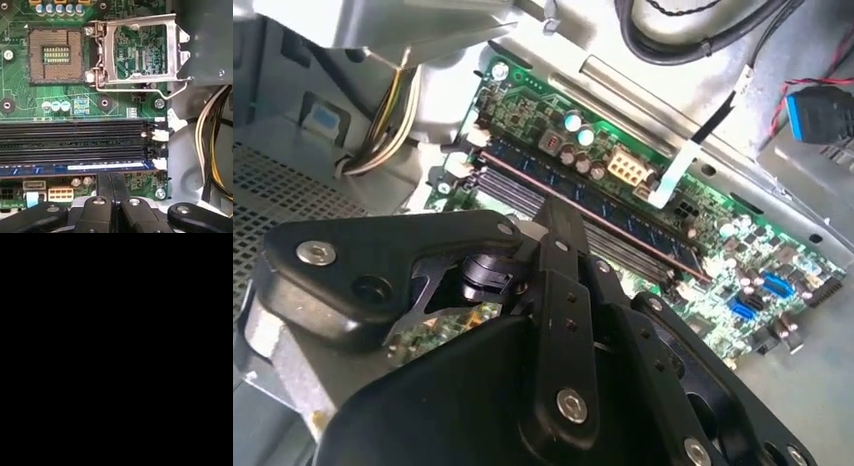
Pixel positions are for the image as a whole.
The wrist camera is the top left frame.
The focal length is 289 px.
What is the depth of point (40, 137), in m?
0.22
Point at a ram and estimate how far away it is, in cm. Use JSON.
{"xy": [60, 167], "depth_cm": 21.0}
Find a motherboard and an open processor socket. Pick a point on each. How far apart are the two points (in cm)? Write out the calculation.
Motherboard: at (0, 87), depth ≈ 21.9 cm
Open processor socket: at (54, 55), depth ≈ 21.9 cm
Offset across the image ≈ 4.7 cm
Depth offset = 21.9 − 21.9 = 0.0 cm
Distance = √(offset across the image² + depth offset²) = √(4.7² + 0.0²) = 4.7 cm
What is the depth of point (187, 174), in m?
0.24
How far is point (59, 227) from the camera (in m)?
0.11
